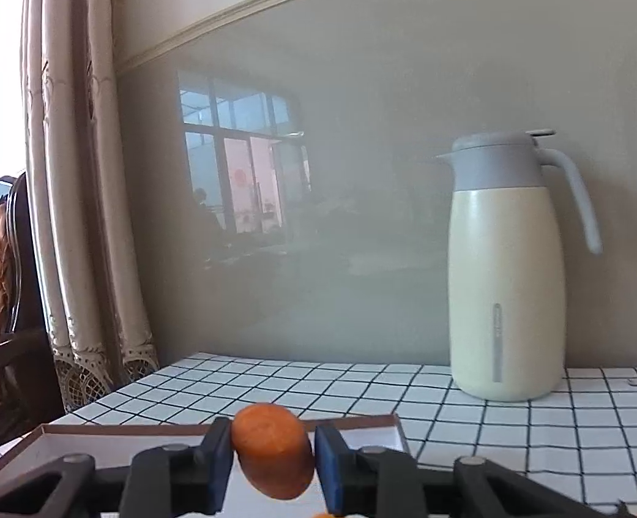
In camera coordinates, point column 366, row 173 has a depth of sixty centimetres.
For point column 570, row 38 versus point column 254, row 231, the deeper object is point column 254, row 231.
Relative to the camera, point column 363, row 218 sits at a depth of sixty-one centimetres.
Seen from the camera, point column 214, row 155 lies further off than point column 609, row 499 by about forty-six centimetres.
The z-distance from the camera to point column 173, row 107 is seventy-three centimetres.
